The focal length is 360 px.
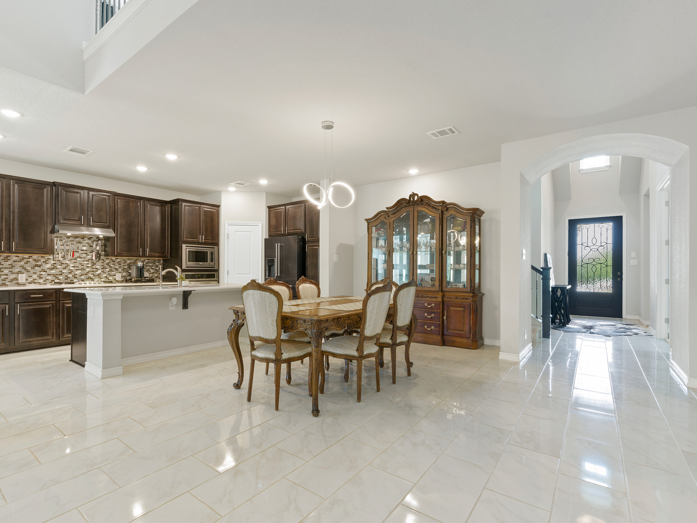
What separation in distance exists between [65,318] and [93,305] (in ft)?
5.87

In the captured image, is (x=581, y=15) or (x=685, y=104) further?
(x=685, y=104)

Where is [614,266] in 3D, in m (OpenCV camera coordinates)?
(5.98, 0.11, 8.64)

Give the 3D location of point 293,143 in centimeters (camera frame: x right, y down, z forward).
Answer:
(-68, -142, 435)

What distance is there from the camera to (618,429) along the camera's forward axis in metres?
2.62

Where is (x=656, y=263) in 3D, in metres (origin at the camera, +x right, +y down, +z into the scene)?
(5.01, 0.03, 6.32)

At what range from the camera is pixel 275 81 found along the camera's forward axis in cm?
287

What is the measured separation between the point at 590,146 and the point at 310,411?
4.06m

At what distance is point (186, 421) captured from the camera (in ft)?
8.20

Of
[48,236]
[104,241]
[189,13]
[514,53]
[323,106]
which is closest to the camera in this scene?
[189,13]

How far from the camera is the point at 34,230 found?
15.7 ft

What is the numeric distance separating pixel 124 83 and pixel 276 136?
161 centimetres

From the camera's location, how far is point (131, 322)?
3906 millimetres

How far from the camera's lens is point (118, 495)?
1662mm

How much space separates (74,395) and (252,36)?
3185 mm

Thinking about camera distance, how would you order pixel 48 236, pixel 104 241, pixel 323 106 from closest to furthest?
pixel 323 106
pixel 48 236
pixel 104 241

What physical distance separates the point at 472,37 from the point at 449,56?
0.76 ft

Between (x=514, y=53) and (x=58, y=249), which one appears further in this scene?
(x=58, y=249)

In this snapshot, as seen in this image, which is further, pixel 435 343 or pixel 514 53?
pixel 435 343

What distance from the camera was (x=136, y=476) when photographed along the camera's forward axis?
1821mm

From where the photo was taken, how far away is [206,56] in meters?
2.52

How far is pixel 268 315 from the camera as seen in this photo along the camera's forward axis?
9.28 ft

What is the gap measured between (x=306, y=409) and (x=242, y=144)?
10.3ft
